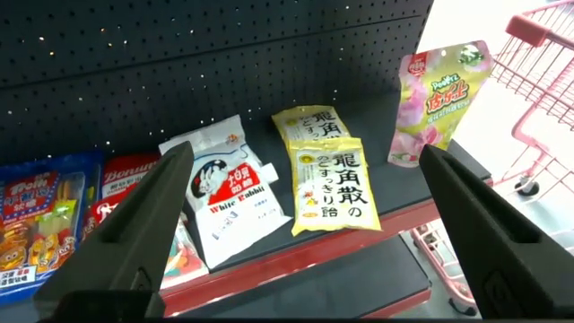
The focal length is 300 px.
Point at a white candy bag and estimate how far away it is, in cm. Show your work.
Location: (230, 196)
Opposite edges: (190, 204), (261, 168)
Span in pixels = √((261 − 190)² + (204 − 168)²) = 80 px
True span ≈ 12.1 cm
Distance = focal length × true span / span in pixels = 300 × 12.1 / 80 = 45.4 cm
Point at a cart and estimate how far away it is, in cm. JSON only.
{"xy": [533, 70], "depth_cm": 48.3}
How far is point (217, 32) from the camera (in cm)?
45.6
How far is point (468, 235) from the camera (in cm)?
9.5
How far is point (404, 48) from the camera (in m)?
0.60
